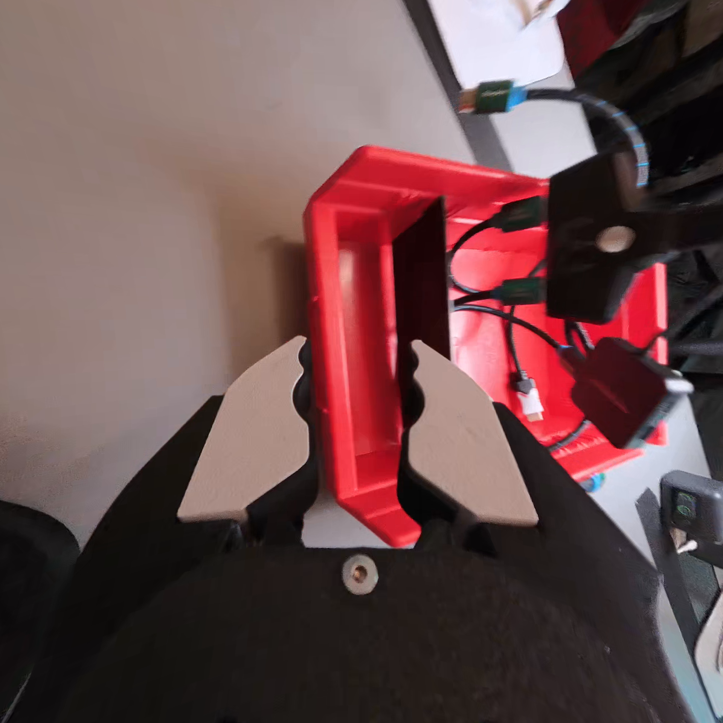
Input: Need the farther of the point at (362, 98) and the point at (352, 223) from the camera. Use a full sentence.
Output: Of the two, the point at (362, 98) and the point at (352, 223), the farther is the point at (362, 98).
Input: Work out how far the point at (658, 158) is from the camera's viewpoint. I need it in mm. Use a full sentence.
Output: The camera sees the point at (658, 158) at a depth of 1447 millimeters.
Input: how far is the point at (658, 158) from the point at (357, 3) in real life
I need it in mm. Use a full sentence.
Output: Between the point at (357, 3) and the point at (658, 158), the distance is 1968 millimeters.
Input: What's the spatial distance between the point at (352, 223) and the point at (404, 36)? I need it in mm. Use a full sentence.
Output: In the real scene, the point at (352, 223) and the point at (404, 36) are separated by 206 millimeters, point to point.
Input: Need depth of the point at (459, 414) from the camera. I need it in mm. Use a full sentence.
Output: The point at (459, 414) is at a depth of 88 millimeters.
Input: Check whether the point at (357, 3) lies at a greater depth than the point at (57, 254).
Output: yes
